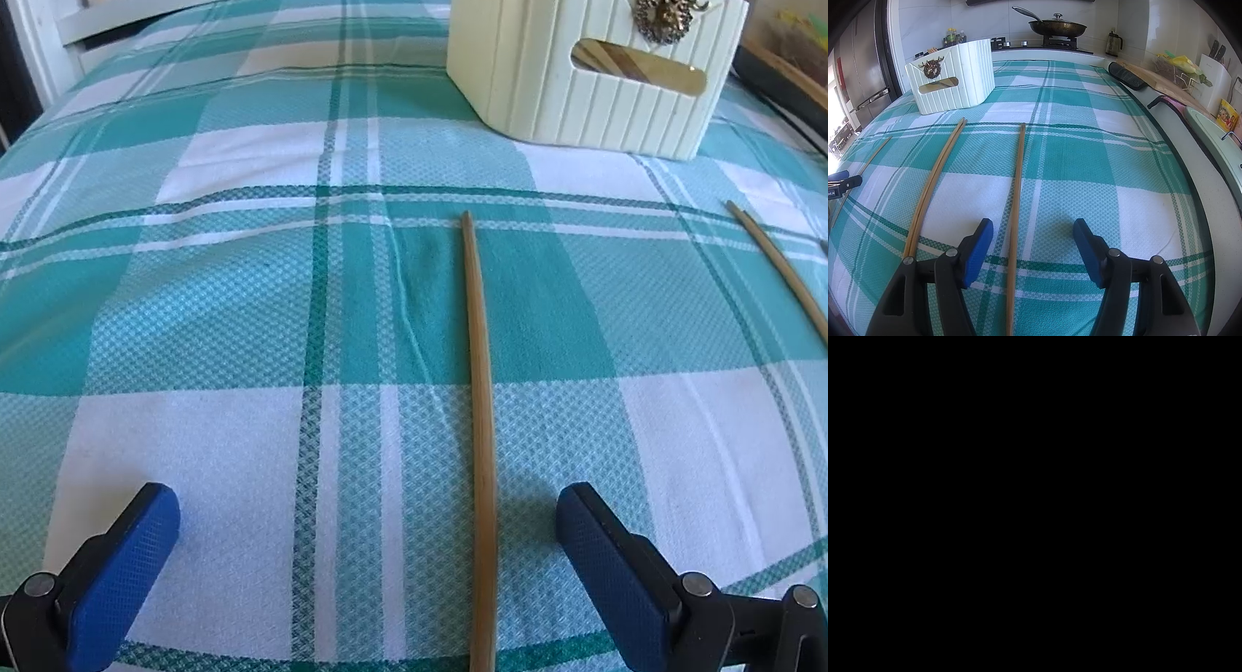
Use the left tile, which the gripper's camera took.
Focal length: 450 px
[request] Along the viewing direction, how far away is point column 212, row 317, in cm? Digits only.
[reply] 13.8
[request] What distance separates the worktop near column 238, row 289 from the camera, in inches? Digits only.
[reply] 5.7
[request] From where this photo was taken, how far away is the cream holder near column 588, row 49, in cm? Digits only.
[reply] 17.9
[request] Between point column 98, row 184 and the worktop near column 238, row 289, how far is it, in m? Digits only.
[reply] 0.131
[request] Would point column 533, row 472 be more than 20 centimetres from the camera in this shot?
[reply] nope
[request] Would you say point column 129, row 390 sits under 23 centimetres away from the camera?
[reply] yep
